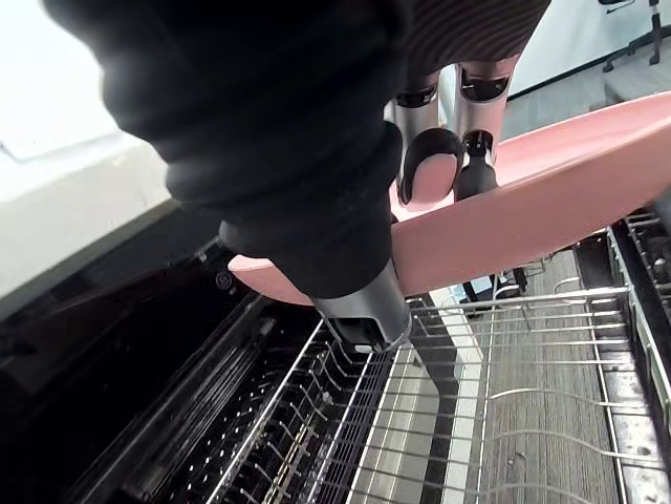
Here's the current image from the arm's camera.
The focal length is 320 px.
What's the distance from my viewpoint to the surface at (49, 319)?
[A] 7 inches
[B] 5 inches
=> A
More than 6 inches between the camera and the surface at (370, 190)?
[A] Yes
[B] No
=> B
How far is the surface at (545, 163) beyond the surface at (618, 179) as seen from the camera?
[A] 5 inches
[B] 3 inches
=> A
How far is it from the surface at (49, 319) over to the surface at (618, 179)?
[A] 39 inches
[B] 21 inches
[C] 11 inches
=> C
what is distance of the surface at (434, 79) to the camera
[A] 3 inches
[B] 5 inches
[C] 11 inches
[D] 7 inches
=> B
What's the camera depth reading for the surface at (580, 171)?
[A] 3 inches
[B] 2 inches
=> A
